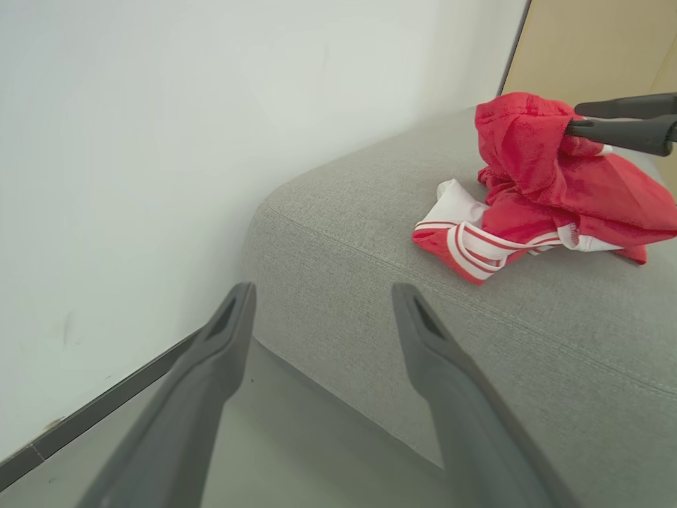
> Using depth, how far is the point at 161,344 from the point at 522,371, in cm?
roughly 56.5 cm
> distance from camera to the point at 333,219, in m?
roughly 0.409 m
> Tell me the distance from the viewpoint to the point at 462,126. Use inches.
roughly 29.1 in
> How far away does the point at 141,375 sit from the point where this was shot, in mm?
roughly 576 mm
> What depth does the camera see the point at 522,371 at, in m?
roughly 0.297 m
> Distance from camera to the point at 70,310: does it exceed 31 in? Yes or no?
no
